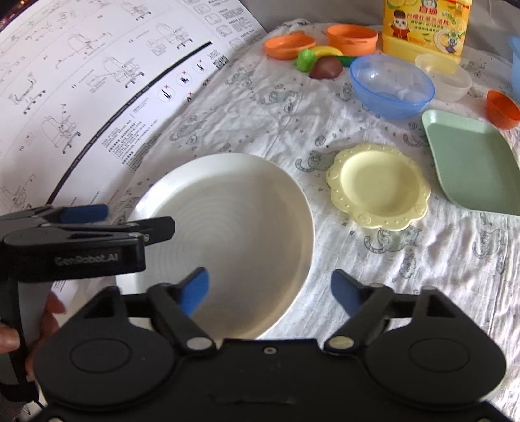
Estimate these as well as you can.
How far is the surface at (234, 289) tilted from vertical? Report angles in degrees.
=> 71 deg.
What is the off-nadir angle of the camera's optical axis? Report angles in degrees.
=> 33 deg.
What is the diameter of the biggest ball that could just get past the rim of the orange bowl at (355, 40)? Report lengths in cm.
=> 8.8 centimetres.
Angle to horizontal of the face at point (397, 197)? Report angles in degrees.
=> 6 deg.
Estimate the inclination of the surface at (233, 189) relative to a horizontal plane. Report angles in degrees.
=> 13 deg.
